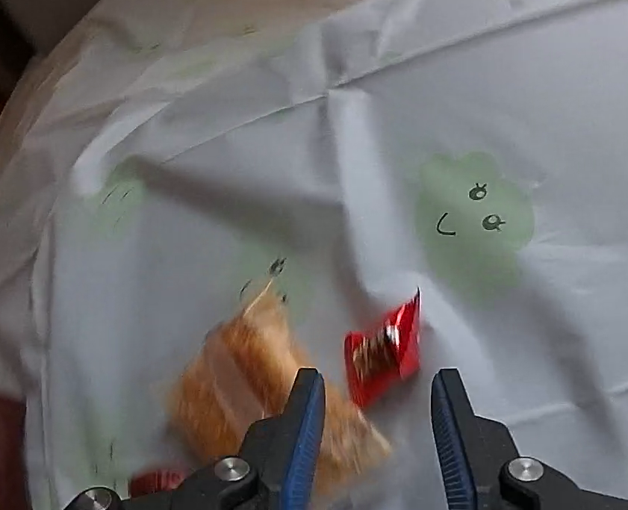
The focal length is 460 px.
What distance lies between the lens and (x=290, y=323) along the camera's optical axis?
0.544ft

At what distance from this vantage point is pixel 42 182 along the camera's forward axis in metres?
0.363

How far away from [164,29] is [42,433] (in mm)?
490

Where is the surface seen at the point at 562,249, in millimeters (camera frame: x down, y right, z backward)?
(-2, 76, -126)

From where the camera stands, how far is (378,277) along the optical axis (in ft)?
0.502

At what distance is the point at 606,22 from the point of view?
14.2 cm

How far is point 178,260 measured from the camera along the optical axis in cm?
20.9

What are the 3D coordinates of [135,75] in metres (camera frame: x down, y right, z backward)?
(-0.166, -0.172, -0.386)

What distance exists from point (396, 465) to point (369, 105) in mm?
136

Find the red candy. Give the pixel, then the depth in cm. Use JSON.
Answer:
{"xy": [385, 347], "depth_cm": 13.1}

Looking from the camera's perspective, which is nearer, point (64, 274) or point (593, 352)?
point (593, 352)

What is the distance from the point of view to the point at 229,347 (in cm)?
14.7

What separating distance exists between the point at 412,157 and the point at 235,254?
8.3 centimetres

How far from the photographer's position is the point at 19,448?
0.742 ft

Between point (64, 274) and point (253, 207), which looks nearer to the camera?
point (253, 207)

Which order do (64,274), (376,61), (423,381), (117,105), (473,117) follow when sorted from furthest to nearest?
1. (117,105)
2. (64,274)
3. (376,61)
4. (473,117)
5. (423,381)

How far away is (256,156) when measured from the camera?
0.671 ft

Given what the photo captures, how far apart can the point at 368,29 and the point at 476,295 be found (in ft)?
0.466
